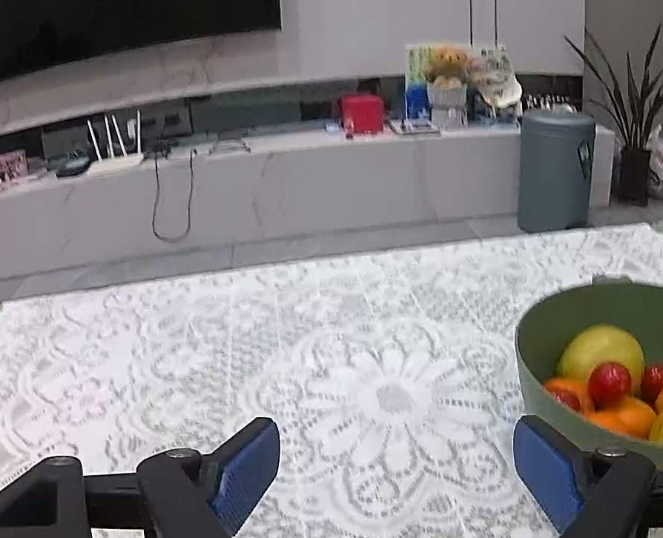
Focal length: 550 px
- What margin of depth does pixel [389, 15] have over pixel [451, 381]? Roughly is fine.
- The gap is 1.4 meters.
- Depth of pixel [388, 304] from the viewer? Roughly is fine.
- Its depth is about 0.6 meters.
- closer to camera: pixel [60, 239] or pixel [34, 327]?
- Pixel [34, 327], I think.
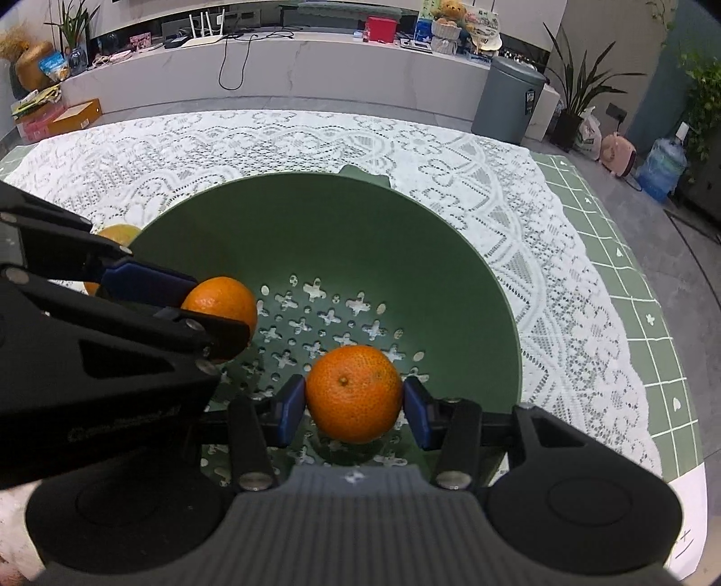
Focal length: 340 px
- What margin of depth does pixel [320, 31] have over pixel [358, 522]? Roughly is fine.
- The gap is 1.3 meters.
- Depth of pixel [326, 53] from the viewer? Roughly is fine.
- Its depth is about 1.2 meters.
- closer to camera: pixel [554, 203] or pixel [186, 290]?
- Pixel [186, 290], I think.
